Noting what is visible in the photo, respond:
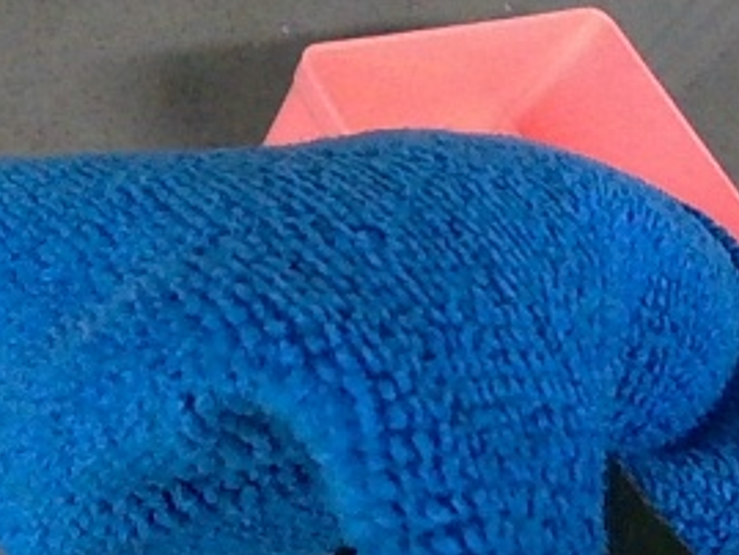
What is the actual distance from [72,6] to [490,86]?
25.5cm

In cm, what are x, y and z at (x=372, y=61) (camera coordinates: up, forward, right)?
(11.3, 57.0, 0.1)

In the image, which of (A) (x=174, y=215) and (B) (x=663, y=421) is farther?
(B) (x=663, y=421)

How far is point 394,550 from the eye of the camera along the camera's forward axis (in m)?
0.072

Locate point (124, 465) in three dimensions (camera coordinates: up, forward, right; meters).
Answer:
(-0.015, 0.087, -0.019)

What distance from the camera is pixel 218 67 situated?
2.126 feet

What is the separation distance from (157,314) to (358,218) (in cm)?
1.7

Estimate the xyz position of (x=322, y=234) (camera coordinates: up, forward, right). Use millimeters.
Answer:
(3, 85, -4)

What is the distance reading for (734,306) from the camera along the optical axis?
4.83 inches

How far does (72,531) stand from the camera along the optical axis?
0.307 ft

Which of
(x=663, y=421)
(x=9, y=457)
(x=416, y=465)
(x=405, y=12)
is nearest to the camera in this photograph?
(x=416, y=465)

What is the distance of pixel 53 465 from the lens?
90mm

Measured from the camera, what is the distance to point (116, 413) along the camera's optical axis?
0.276ft

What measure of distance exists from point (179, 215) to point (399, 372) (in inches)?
1.16

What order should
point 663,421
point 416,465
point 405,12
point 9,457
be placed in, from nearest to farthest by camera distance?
1. point 416,465
2. point 9,457
3. point 663,421
4. point 405,12

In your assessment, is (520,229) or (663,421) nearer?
(520,229)

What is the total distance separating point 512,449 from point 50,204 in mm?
53

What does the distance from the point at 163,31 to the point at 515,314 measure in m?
0.595

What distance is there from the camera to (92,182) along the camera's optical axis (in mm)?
104

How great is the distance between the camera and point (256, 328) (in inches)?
3.06

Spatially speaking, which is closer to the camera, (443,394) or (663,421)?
(443,394)

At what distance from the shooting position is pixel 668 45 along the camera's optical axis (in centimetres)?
95.0
